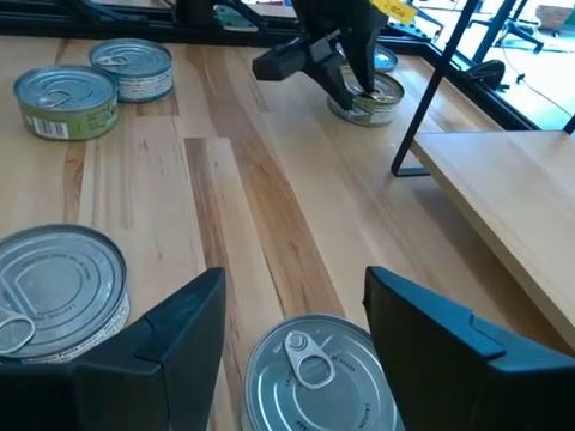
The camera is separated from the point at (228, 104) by 43.3 centimetres.
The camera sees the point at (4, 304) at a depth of 19.3 centimetres.
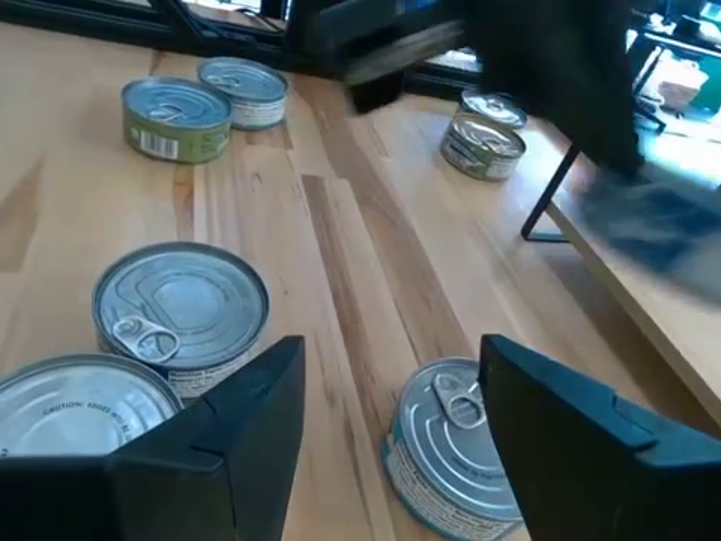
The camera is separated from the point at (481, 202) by 47.7 centimetres.
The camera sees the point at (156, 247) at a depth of 26.7 centimetres.
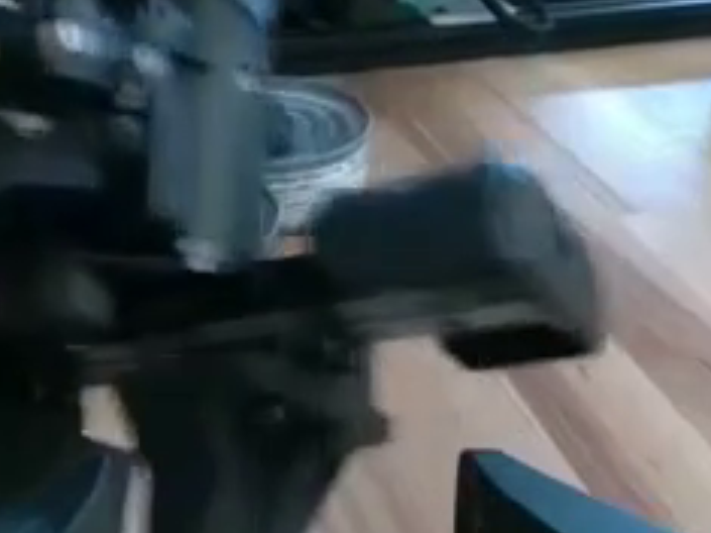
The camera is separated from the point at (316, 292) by 15.6 centimetres.
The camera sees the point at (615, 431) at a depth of 31.0 centimetres.
